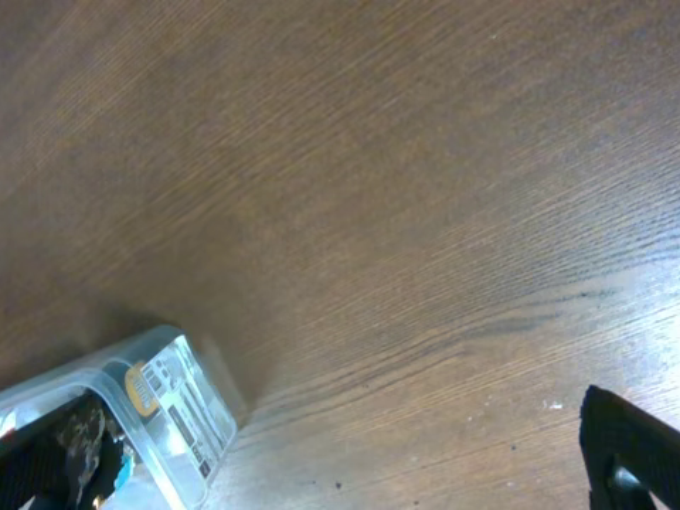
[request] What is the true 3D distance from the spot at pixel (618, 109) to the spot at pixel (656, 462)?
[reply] My estimate is 24.2 cm.
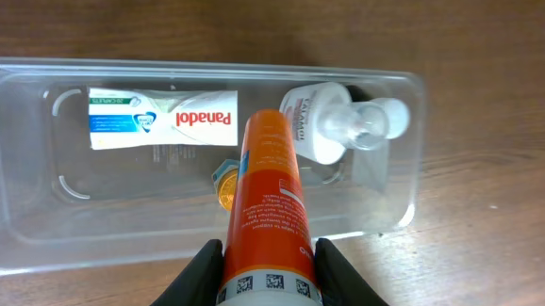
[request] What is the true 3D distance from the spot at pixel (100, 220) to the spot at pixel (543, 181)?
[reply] My estimate is 57.4 cm.
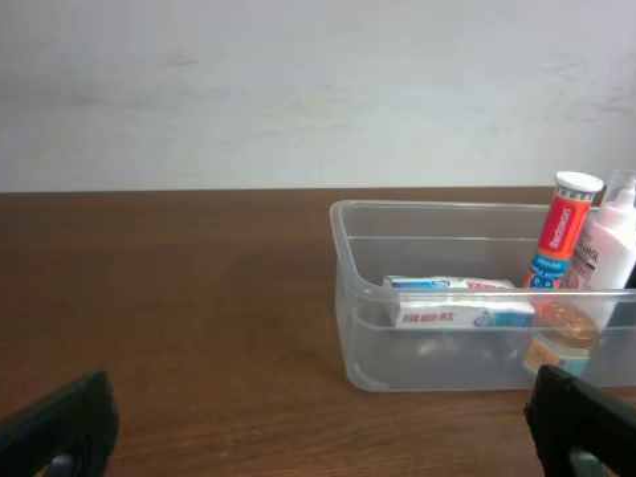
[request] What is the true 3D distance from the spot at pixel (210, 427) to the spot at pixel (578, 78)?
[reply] My estimate is 69.5 cm.
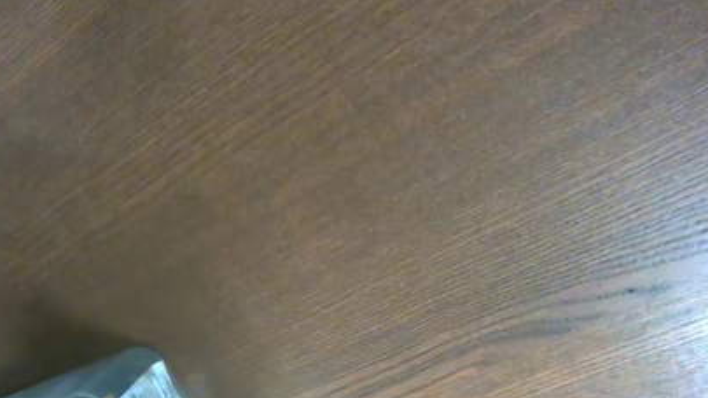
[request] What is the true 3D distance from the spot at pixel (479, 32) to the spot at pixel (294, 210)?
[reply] My estimate is 12.9 cm.
